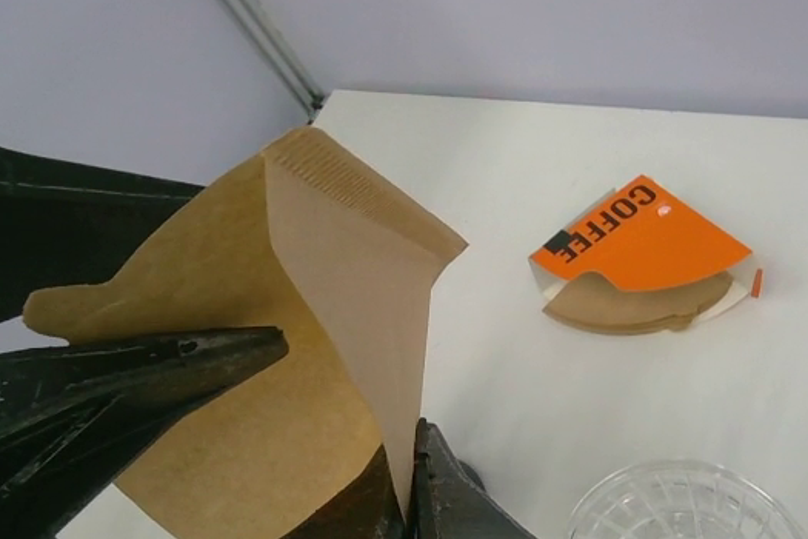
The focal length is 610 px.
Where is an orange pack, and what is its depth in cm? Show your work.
Location: (641, 264)
Edges: (547, 304), (718, 227)
Apparent span = sqrt((718 - 547)**2 + (304 - 227)**2) = 188 px
True span ~ 16.0 cm
Distance = focal length * true span / apparent span = 610 * 16.0 / 188 = 51.9 cm
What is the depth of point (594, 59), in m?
0.614
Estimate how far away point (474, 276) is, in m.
0.629
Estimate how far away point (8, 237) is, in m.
0.107
